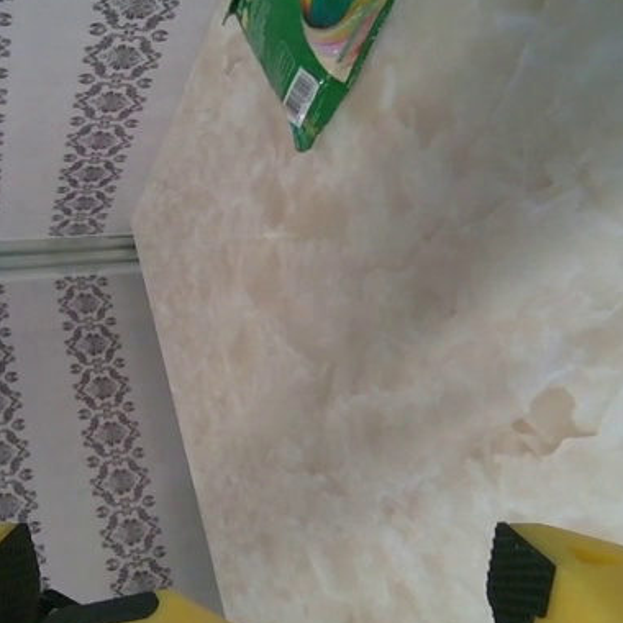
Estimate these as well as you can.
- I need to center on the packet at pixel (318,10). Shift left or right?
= right
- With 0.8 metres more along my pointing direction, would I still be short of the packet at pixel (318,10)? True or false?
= False.
